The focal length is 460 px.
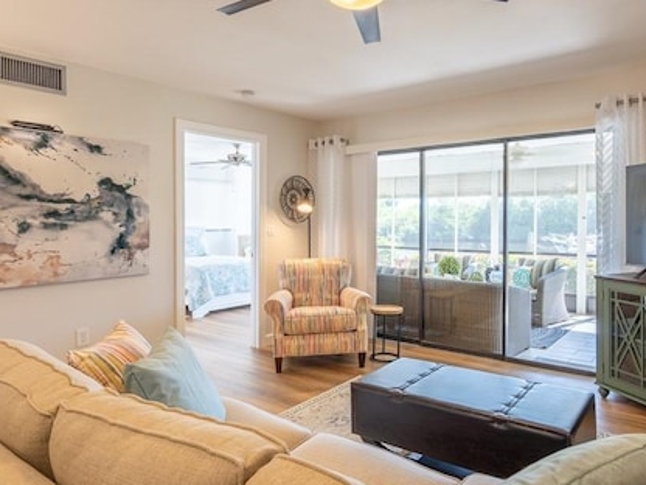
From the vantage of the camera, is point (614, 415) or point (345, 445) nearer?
point (345, 445)

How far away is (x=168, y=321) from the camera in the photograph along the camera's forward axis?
412 cm

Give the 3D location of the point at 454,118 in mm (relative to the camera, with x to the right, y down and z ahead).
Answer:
(1297, -1204, 4437)

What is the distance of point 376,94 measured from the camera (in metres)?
4.27

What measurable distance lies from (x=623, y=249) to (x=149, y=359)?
347cm

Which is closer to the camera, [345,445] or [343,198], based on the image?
[345,445]

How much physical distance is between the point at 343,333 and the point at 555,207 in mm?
2285

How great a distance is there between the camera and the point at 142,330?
396 cm

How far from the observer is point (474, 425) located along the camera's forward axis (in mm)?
1969

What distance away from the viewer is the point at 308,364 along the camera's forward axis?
13.9 ft

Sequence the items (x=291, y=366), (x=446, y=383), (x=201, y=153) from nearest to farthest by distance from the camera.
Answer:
1. (x=446, y=383)
2. (x=291, y=366)
3. (x=201, y=153)

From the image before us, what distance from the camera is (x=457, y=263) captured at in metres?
4.61

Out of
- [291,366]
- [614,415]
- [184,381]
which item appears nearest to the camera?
[184,381]

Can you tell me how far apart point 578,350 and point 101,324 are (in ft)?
13.7

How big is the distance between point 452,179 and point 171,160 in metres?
2.66

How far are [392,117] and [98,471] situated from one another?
4.56 metres

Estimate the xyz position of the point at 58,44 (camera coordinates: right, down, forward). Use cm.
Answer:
(-168, -127, 319)

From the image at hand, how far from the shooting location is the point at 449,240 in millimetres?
4662

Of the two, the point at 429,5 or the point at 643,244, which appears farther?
the point at 643,244

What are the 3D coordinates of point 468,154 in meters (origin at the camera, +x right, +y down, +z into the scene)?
(1.46, -0.87, 4.51)

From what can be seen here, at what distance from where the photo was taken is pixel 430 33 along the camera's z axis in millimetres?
2882

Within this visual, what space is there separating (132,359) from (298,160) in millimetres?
3856

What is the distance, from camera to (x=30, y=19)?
2830 millimetres
